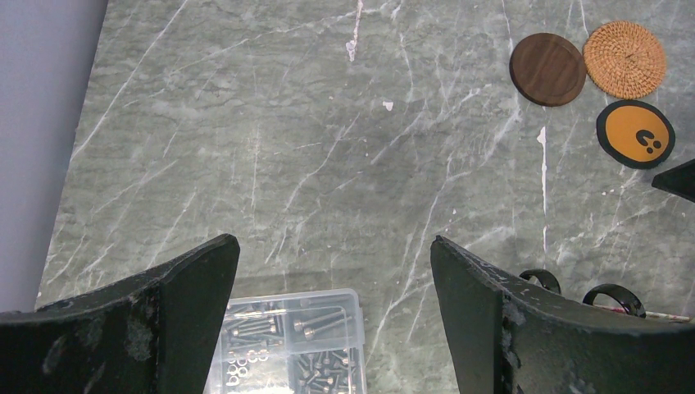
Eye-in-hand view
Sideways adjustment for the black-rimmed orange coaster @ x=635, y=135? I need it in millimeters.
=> 336 mm to the right, more or less.
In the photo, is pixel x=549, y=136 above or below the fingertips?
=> Pixel x=549, y=136 appears above the fingertips in the photo.
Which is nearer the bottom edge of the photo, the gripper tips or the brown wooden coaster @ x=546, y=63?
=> The gripper tips are closer to the bottom edge than the brown wooden coaster @ x=546, y=63.
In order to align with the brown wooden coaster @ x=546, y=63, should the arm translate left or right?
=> Right, no doubt.
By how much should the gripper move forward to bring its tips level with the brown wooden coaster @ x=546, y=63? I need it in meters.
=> About 0.300 m along the axis.
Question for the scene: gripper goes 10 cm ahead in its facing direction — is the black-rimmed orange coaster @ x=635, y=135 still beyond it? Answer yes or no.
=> Yes.
